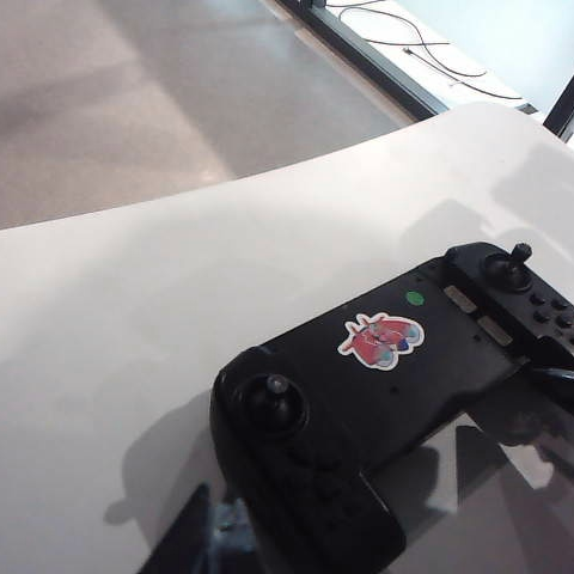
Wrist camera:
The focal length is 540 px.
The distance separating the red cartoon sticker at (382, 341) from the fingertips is 20.2 centimetres.
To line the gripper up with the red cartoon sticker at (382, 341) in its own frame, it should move 6.8 centimetres to the right and 8.3 centimetres down.
